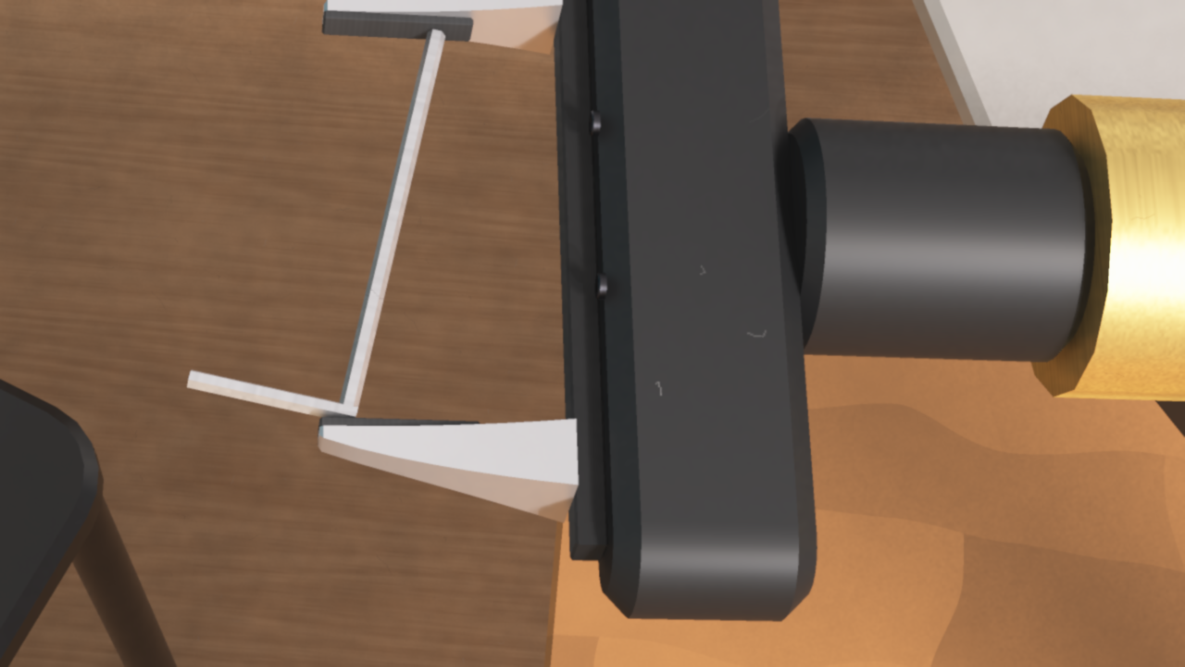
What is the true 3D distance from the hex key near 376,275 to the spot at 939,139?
0.108 m
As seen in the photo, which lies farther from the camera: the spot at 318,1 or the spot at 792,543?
the spot at 318,1
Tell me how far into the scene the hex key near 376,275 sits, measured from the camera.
0.509 m
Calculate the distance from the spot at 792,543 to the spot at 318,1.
1.500 m
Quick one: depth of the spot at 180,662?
1.764 m
